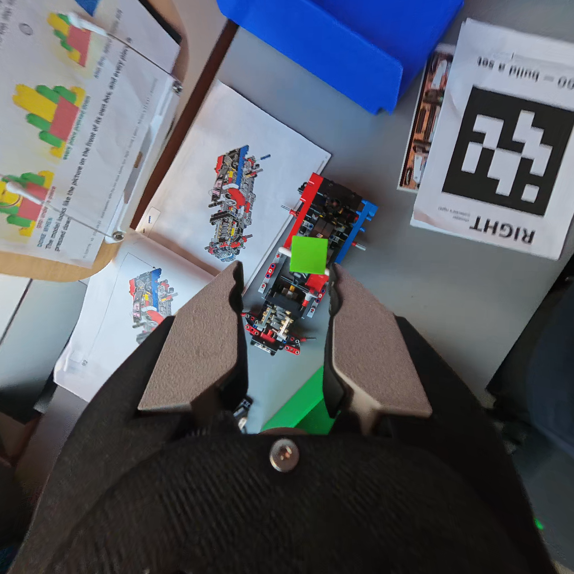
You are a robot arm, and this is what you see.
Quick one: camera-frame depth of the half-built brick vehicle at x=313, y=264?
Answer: About 0.170 metres.
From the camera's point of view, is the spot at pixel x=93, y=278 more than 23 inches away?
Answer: no
